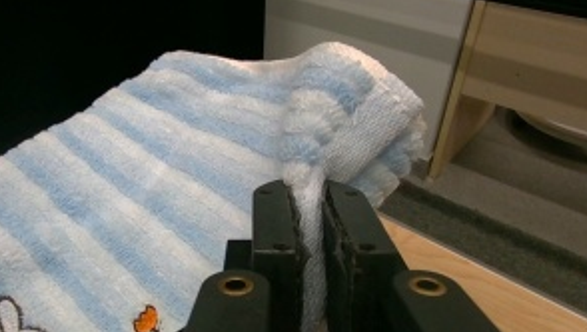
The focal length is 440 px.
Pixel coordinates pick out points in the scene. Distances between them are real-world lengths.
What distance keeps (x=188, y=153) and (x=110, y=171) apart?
0.028m

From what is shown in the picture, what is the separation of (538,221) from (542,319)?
110.2 cm

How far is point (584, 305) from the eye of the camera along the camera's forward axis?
3.690 ft

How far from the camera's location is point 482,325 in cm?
6.0

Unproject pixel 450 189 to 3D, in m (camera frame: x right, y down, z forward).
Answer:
(0.512, 0.077, 1.457)

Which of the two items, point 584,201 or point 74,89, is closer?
point 74,89

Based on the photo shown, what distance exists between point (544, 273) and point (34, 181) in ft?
4.393

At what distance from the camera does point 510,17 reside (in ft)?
3.809

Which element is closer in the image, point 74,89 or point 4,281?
point 4,281

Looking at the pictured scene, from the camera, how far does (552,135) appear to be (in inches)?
63.87

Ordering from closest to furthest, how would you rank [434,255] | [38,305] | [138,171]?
[38,305]
[138,171]
[434,255]

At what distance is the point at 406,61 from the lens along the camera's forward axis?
1344 mm

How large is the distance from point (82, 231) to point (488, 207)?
1431 mm

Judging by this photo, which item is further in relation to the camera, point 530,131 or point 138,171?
point 530,131

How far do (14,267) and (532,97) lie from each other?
4.366ft

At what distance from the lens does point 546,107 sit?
47.54 inches

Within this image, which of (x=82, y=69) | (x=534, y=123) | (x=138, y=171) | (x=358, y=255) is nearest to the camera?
(x=358, y=255)

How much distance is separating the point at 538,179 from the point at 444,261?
127.8 cm

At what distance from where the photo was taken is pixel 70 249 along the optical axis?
12.4 cm

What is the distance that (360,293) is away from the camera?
0.077 metres

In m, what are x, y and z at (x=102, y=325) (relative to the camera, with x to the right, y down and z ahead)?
(-0.048, 0.040, 0.104)

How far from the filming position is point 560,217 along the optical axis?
4.456 feet

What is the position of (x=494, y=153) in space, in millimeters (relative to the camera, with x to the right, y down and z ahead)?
(730, -45, 1636)
